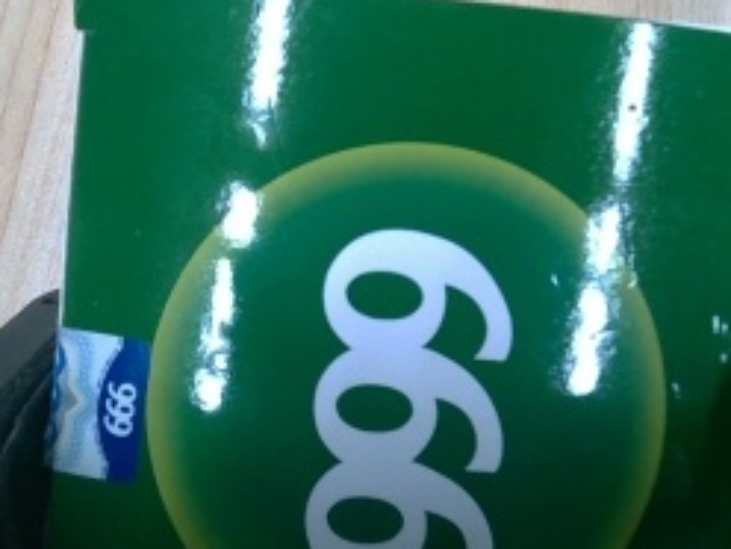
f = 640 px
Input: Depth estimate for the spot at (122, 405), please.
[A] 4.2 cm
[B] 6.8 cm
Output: B
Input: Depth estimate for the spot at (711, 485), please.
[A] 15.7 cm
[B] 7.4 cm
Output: B
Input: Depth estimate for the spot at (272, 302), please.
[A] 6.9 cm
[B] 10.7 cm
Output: A
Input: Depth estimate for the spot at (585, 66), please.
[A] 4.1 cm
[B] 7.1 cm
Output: B
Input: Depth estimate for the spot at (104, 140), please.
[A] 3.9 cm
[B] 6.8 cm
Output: B
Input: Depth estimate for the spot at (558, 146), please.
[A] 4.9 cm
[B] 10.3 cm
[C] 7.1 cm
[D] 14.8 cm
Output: C
